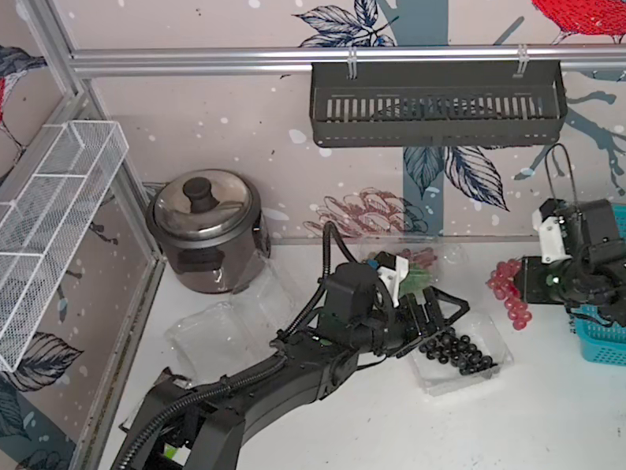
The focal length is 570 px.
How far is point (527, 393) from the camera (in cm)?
100.1
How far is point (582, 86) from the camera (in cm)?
101.8
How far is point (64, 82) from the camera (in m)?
0.956
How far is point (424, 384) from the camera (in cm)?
100.7
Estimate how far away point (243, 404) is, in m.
0.534
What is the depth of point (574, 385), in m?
1.009
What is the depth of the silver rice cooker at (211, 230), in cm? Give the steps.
Edge pixels: (159, 245), (263, 216)
True span ~ 18.9 cm
Span in the image = sqrt((263 - 159)**2 + (245 - 216)**2) = 108 px
Depth = focal length * true span / span in the image = 570 * 18.9 / 108 = 99.8 cm
